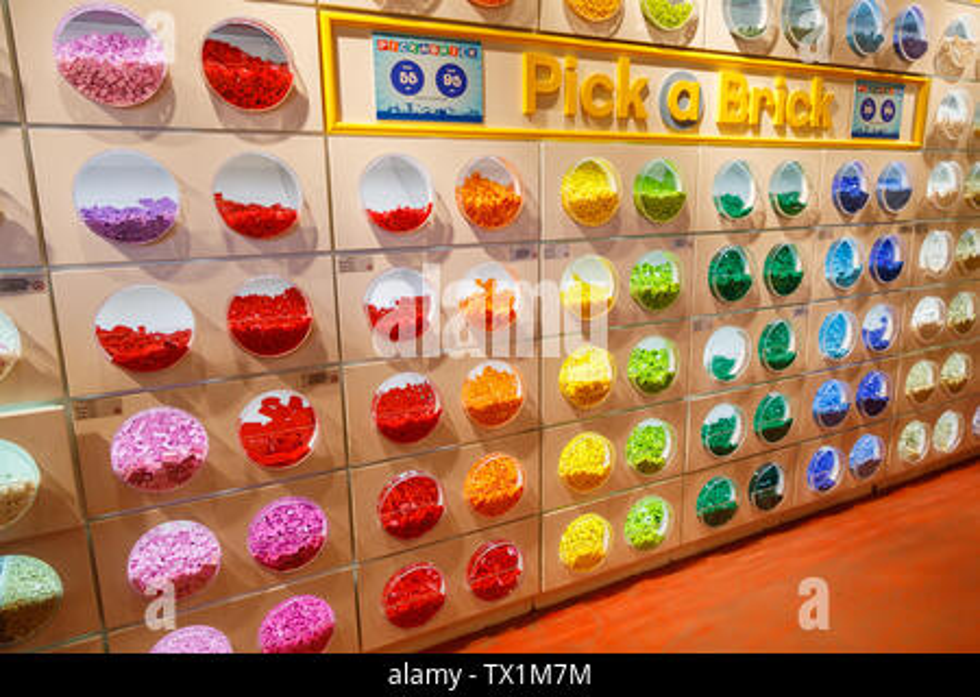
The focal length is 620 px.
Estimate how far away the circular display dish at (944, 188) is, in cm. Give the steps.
Endpoints: (944, 160), (944, 209)
Real size ~ 31.3 cm
Size in the image = 209 - 160 = 49 px
Depth = focal length * real size / size in the image = 620 * 31.3 / 49 = 396.0 cm
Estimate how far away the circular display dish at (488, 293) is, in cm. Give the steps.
Endpoints: (488, 262), (488, 332)
Real size ~ 29.2 cm
Size in the image = 332 - 262 = 70 px
Depth = focal length * real size / size in the image = 620 * 29.2 / 70 = 258.6 cm
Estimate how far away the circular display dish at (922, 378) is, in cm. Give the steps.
Endpoints: (920, 360), (920, 402)
Real size ~ 28.4 cm
Size in the image = 402 - 360 = 42 px
Depth = focal length * real size / size in the image = 620 * 28.4 / 42 = 419.2 cm
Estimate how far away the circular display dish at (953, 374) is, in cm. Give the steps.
Endpoints: (955, 351), (955, 393)
Real size ~ 29.6 cm
Size in the image = 393 - 351 = 42 px
Depth = focal length * real size / size in the image = 620 * 29.6 / 42 = 437.0 cm
